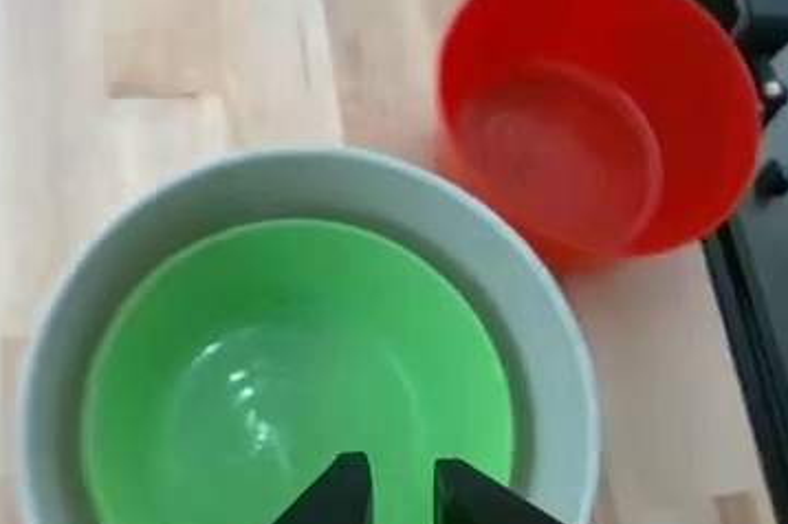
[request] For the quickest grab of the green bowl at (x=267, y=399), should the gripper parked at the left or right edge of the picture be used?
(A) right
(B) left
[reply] B
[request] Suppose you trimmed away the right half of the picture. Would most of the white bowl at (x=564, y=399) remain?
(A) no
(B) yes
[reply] A
